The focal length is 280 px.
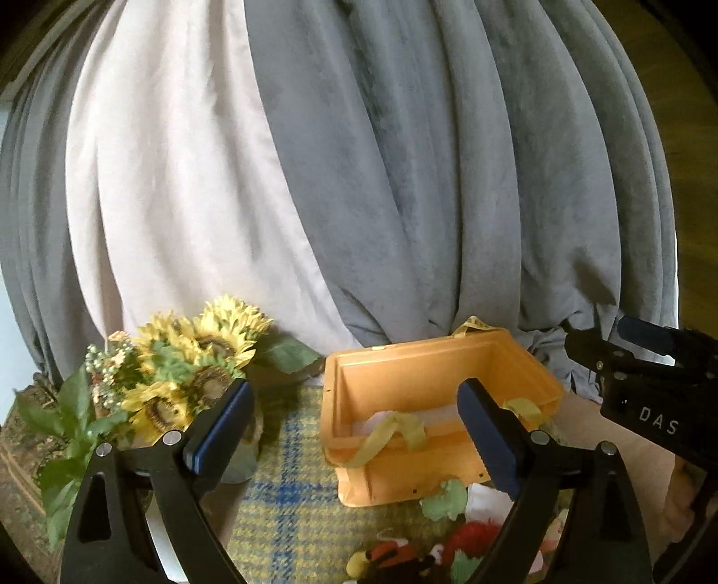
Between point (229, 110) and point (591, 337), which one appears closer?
point (591, 337)

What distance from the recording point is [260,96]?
33.2 cm

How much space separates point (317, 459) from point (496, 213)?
1.489 feet

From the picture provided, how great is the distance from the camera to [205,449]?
0.06 metres

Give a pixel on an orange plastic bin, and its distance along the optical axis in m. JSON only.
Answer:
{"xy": [404, 378], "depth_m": 0.423}

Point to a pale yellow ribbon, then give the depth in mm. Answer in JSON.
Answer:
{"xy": [386, 435], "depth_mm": 242}

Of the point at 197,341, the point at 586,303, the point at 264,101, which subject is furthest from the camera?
the point at 586,303

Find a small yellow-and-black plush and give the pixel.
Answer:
[386,557]

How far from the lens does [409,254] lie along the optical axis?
0.38m

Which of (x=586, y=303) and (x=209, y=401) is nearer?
(x=209, y=401)

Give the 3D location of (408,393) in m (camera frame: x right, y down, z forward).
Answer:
(0.087, 0.145, 0.434)

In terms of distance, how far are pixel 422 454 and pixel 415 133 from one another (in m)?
0.40

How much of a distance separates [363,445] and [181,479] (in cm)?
21.9

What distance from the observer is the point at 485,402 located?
3.38 inches

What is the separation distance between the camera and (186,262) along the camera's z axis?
37.5 cm

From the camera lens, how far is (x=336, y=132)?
30.5cm

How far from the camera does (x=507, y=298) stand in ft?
1.32

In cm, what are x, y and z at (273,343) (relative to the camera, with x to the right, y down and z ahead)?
(-12.5, 5.7, 40.4)

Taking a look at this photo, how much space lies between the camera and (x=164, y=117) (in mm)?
286

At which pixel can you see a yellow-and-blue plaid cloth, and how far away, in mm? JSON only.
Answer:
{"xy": [287, 507], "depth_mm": 296}

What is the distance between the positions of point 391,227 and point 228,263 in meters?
0.24
